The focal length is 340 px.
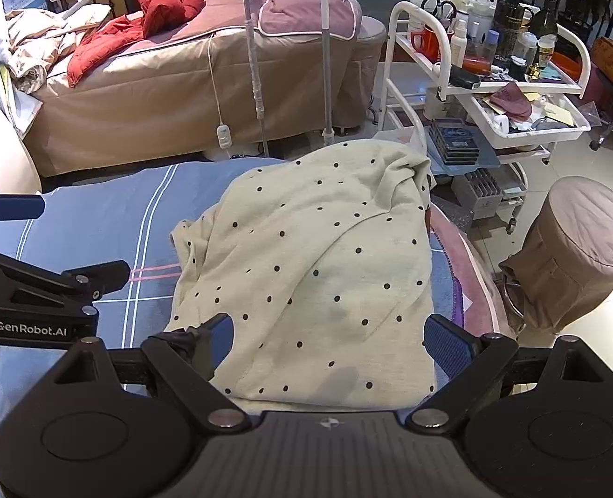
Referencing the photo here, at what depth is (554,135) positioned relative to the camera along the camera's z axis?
0.596 metres

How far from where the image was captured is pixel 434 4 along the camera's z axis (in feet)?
1.855

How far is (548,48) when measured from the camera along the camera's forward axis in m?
0.579

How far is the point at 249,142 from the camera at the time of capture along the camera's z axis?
1154 millimetres

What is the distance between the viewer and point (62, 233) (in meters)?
0.468

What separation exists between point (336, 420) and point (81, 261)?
1.700 ft

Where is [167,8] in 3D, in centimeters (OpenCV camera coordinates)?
(-44.1, -72.1, 79.6)

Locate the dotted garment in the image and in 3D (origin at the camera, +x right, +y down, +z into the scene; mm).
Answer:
[320, 274], at (9, 16, 221)

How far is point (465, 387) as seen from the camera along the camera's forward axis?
63 mm

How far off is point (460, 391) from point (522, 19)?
88.3cm

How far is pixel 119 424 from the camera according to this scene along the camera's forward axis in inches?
1.99

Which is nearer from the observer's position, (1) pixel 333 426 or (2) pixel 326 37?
(1) pixel 333 426

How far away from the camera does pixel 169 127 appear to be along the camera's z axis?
3.486 ft

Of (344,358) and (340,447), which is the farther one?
(344,358)

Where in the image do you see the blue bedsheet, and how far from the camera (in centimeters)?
(73, 225), 47.7 centimeters

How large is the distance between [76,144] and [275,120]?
79.1cm

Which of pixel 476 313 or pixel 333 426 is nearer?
pixel 333 426

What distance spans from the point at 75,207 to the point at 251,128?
0.726 meters

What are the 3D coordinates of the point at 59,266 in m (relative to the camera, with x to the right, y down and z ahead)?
(-0.383, 0.031, 0.431)
